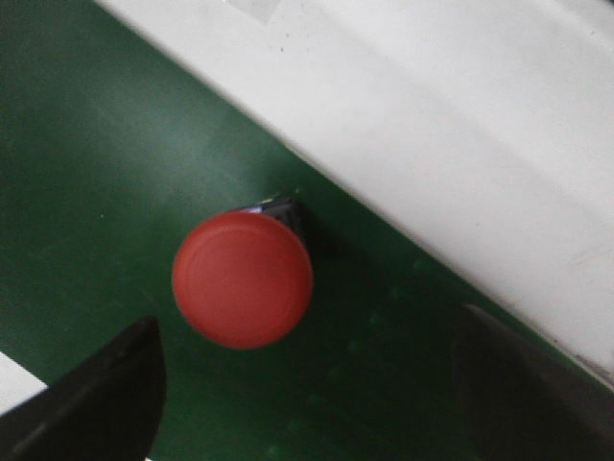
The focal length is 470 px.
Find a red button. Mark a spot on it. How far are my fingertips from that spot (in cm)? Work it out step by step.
Where the fingertips would meet: pixel (316, 349), depth ~ 11.7 cm
Red button: pixel (242, 269), depth ~ 11.8 cm
Ahead = object depth - fingertip depth = 11.8 - 11.7 = 0.1 cm
Right of the fingertips ~ -1.8 cm
Down from the fingertips ~ -1.9 cm
Distance = sqrt(ahead**2 + right**2 + down**2) = sqrt(0.1**2 + (-1.8)**2 + (-1.9)**2) = 2.6 cm
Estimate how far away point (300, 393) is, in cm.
20.2
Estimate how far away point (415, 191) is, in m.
0.257
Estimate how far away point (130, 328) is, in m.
0.102
